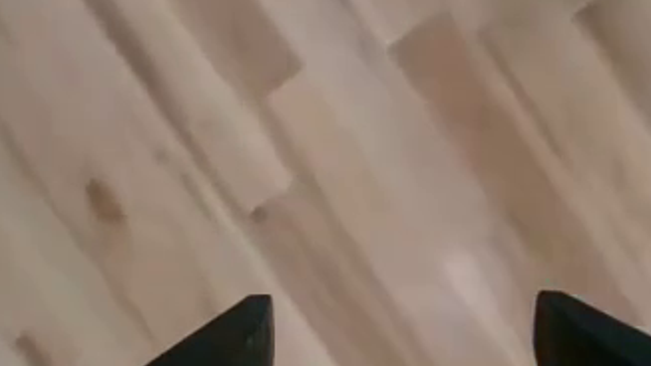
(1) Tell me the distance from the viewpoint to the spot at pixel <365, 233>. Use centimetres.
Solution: 37.8 centimeters
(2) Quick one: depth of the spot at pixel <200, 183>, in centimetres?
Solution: 39.2 centimeters
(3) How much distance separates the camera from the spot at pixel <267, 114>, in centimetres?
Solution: 38.1 centimeters
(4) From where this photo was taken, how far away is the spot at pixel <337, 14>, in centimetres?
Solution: 36.8 centimeters
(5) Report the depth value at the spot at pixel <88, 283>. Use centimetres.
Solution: 41.2 centimeters
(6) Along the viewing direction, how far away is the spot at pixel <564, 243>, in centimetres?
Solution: 36.0 centimeters
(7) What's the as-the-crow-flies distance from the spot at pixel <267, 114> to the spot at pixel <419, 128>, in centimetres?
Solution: 8.8 centimeters
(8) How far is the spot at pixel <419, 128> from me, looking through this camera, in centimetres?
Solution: 36.7 centimeters
